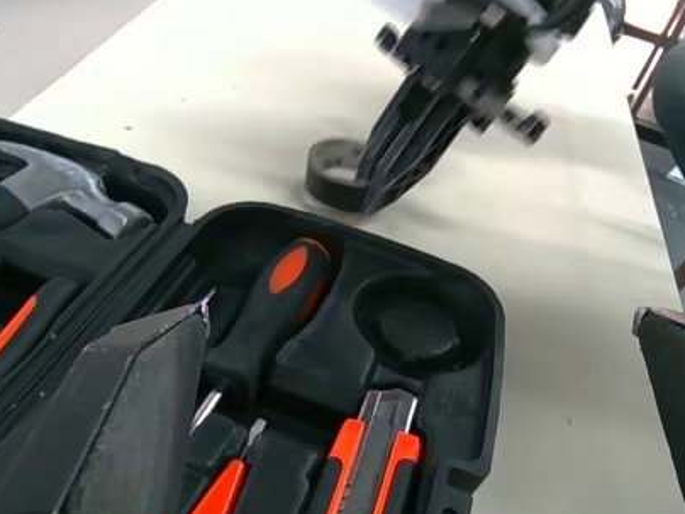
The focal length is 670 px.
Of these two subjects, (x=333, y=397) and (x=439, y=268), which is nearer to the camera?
(x=333, y=397)

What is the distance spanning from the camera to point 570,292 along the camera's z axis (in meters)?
0.330

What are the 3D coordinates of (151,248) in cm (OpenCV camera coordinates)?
(-7.7, -0.3, 27.3)

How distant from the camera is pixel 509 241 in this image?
35.5cm

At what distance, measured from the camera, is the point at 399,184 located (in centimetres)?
33.8

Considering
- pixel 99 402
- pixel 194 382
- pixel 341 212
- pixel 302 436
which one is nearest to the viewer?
pixel 99 402

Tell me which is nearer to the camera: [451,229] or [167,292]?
[167,292]

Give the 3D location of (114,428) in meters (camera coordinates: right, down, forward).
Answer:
(-0.023, 0.018, 0.069)

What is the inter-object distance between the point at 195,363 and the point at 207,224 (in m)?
0.193

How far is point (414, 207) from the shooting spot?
365mm

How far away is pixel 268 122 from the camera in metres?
0.400

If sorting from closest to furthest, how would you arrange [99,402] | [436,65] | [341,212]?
[99,402]
[436,65]
[341,212]

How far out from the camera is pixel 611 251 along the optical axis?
363mm

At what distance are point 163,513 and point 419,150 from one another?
26.3cm

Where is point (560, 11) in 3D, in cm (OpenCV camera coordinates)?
(9.3, -10.5, 28.7)

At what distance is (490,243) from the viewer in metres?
0.351

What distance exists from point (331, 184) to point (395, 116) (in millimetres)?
45

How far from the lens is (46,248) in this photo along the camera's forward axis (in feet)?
0.880

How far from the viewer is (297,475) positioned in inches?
8.36

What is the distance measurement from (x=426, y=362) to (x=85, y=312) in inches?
5.09

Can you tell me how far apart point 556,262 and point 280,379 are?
0.176 meters

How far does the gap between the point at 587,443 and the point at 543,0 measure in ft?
0.611

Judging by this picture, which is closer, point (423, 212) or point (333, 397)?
point (333, 397)
